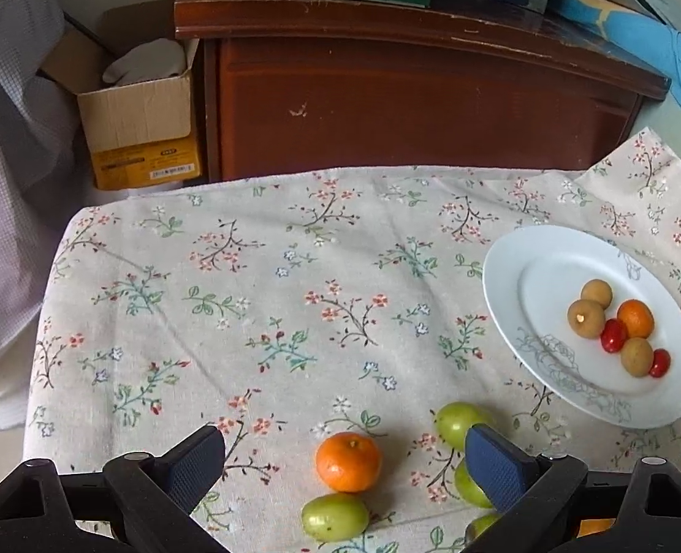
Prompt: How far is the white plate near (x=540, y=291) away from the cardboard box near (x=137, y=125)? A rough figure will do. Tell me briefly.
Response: Approximately 43 centimeters.

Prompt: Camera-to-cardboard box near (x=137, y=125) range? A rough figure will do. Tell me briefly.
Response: It's 44 centimeters away.

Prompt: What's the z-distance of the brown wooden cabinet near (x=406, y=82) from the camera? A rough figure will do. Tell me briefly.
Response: Depth: 36 centimeters.

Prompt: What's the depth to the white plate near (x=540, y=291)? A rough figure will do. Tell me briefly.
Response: 34 centimeters from the camera.

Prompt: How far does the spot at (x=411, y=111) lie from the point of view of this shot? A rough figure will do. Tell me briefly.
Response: I'd say 38 centimeters.

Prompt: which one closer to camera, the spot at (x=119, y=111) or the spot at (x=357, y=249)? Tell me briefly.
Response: It's the spot at (x=357, y=249).

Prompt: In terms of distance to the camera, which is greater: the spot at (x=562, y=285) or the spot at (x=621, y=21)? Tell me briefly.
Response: The spot at (x=621, y=21), it's more distant.

